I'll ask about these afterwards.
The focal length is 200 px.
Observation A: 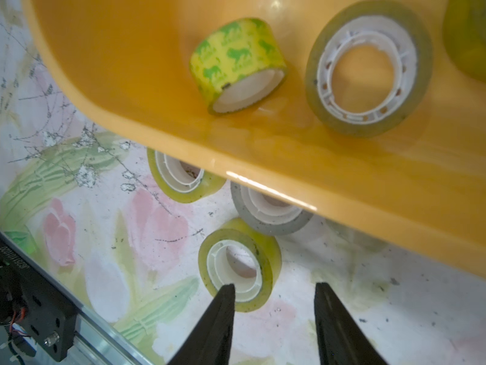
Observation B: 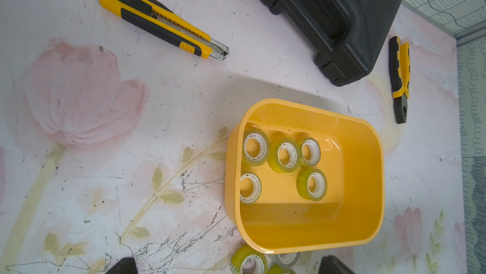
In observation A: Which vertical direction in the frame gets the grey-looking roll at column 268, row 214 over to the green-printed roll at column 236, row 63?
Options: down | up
up
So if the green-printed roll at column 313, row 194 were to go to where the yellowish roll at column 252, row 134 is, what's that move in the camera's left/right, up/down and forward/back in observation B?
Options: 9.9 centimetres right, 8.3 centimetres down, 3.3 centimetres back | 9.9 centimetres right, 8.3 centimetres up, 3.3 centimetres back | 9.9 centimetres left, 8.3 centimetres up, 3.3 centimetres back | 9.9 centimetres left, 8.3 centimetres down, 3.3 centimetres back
9.9 centimetres left, 8.3 centimetres up, 3.3 centimetres back
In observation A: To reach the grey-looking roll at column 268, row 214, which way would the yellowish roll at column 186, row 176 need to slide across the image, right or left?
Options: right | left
right
